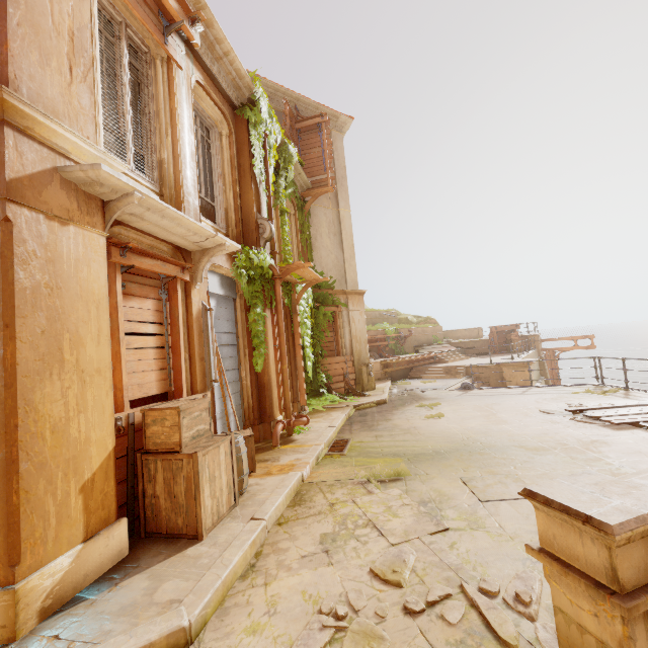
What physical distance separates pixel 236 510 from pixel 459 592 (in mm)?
2819

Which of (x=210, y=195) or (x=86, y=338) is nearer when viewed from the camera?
(x=86, y=338)

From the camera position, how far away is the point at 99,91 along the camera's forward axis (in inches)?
179

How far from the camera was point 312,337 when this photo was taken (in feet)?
43.4

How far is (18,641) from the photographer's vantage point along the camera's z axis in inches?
100

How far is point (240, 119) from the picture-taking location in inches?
331

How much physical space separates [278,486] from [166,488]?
1674 millimetres

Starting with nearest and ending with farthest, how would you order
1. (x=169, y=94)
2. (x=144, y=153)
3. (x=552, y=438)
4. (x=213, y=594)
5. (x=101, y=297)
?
(x=213, y=594) < (x=101, y=297) < (x=144, y=153) < (x=169, y=94) < (x=552, y=438)

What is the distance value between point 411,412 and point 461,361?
12.4 meters

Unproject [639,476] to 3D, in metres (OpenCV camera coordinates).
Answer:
(2.12, 1.02, 2.18)

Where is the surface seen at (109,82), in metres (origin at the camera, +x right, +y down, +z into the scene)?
(-3.24, -3.66, 4.91)

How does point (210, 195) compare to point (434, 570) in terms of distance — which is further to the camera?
point (210, 195)

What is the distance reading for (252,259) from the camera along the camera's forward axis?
784 cm

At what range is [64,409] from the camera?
3.14 metres

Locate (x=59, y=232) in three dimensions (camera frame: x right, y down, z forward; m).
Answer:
(-2.68, -0.93, 3.28)

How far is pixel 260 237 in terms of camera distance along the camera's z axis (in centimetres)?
834

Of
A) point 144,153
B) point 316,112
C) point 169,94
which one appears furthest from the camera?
point 316,112

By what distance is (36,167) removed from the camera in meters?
3.14

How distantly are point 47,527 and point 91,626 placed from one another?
903 mm

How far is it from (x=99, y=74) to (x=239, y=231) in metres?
3.83

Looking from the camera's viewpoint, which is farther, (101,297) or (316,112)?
(316,112)

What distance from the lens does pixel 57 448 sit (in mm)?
3035

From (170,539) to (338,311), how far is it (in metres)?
11.1
